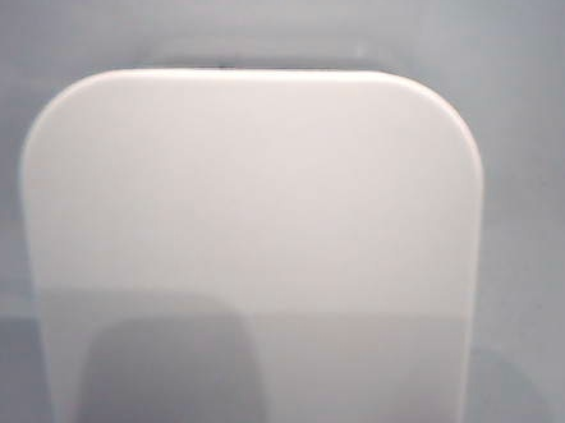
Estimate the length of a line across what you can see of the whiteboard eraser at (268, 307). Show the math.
Real size ≈ 6.1 cm
Opposite edges: (38, 307), (472, 307)
Apparent size = 472 − 38 = 434 px
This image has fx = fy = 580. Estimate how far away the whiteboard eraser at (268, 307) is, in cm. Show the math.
Depth = focal length × real size ÷ apparent size = 580 × 6.1 ÷ 434 = 8.2 cm
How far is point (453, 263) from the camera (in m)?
0.084
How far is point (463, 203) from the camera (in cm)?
8.1
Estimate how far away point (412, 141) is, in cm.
7.9
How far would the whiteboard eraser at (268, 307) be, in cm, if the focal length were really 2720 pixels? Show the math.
Depth = focal length × real size ÷ apparent size = 2720 × 6.1 ÷ 434 = 38.2 cm
